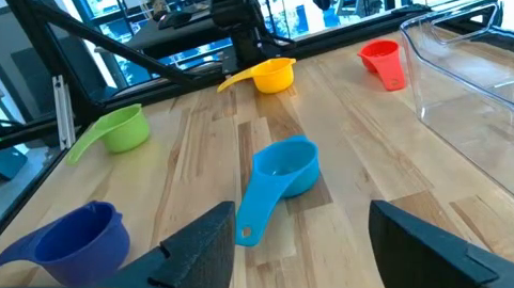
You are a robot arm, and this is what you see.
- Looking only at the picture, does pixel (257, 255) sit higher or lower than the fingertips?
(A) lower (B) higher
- A
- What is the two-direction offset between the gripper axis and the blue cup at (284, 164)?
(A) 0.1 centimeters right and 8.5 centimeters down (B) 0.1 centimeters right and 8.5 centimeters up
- A
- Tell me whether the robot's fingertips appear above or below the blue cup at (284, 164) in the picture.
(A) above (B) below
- B
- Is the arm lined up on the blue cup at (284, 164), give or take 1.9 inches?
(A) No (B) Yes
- A
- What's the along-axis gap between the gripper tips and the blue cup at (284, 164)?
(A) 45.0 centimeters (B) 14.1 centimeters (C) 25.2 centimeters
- C
